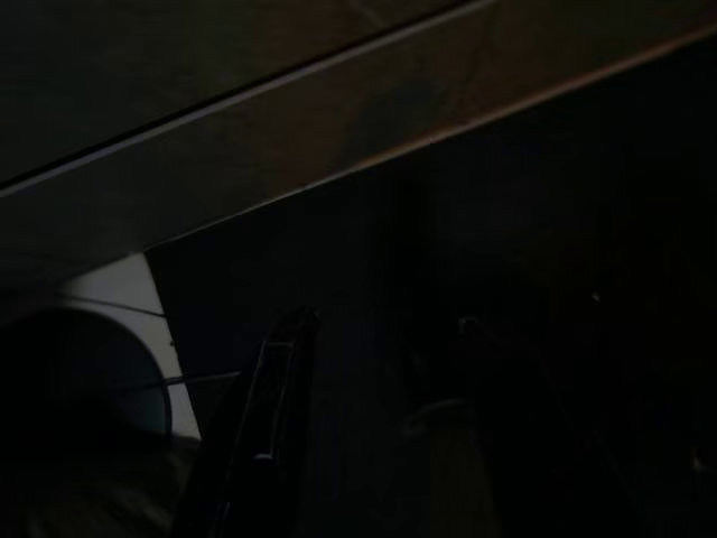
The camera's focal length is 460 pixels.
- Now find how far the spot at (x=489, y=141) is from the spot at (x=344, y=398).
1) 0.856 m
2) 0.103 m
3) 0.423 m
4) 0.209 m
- 3) 0.423 m
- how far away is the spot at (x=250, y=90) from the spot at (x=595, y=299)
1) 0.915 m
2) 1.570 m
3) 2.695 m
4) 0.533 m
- 4) 0.533 m
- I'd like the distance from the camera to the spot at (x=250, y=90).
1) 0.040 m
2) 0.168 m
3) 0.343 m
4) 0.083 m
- 3) 0.343 m
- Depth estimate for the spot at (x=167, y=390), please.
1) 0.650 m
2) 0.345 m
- 1) 0.650 m
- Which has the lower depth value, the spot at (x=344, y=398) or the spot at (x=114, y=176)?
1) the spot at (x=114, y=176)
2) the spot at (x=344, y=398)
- 1) the spot at (x=114, y=176)
